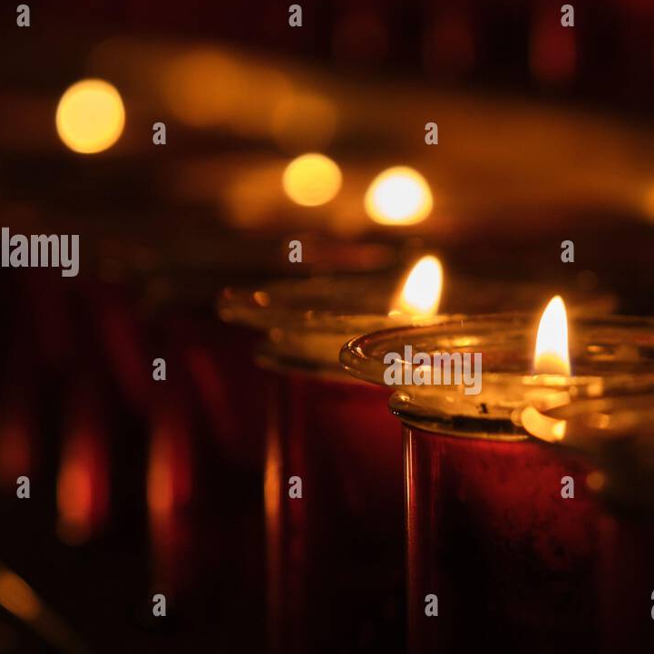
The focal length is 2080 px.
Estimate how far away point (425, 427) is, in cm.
33.9
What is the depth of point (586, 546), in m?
0.33
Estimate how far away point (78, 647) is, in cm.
43.8
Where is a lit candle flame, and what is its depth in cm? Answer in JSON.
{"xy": [553, 340], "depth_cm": 34.7}
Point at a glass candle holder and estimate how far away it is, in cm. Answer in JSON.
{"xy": [519, 523], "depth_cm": 33.4}
